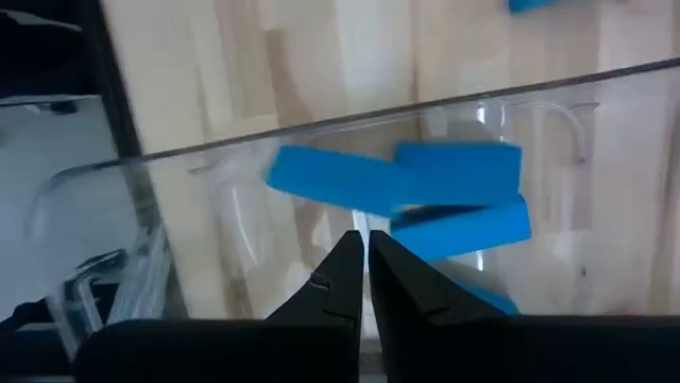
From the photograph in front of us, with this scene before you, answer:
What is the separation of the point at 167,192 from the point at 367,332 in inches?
6.63

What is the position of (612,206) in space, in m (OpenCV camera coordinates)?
(0.155, 0.010, 0.194)

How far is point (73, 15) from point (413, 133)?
8.78 inches

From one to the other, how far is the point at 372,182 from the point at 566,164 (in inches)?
4.41

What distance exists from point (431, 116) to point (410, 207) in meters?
0.05

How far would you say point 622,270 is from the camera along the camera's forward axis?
0.20 m

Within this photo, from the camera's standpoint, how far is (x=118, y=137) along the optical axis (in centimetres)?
23.1

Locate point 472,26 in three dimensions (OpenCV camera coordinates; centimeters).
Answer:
(7.1, -8.6, 18.2)

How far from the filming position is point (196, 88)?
0.21 m

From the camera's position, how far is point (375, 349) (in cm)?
24.1

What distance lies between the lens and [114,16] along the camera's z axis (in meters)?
0.21

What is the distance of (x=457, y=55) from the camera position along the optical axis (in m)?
0.19

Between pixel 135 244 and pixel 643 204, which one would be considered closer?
pixel 643 204

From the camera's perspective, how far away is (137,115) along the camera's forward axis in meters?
0.23

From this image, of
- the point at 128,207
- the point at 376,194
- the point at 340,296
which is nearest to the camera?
the point at 340,296

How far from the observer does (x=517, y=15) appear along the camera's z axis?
177 millimetres

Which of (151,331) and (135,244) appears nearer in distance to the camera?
(151,331)

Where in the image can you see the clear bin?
[479, 101]
